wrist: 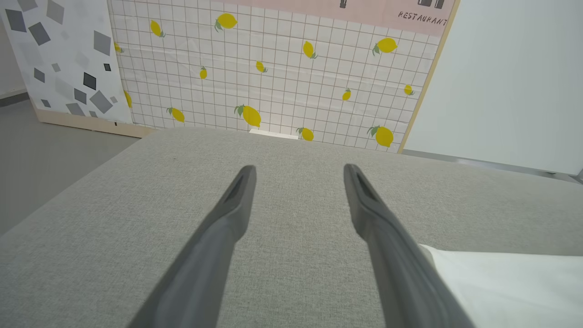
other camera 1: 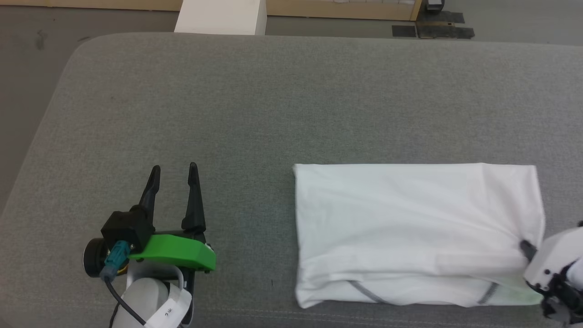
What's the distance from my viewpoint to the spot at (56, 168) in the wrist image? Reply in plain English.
Its depth is about 837 mm.
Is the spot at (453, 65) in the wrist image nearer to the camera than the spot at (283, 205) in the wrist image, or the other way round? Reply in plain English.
The spot at (283, 205) in the wrist image is closer.
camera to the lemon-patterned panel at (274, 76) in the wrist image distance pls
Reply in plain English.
About 879 mm from the camera.
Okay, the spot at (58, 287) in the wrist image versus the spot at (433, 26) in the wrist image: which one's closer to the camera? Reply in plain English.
Going with the spot at (58, 287) in the wrist image.
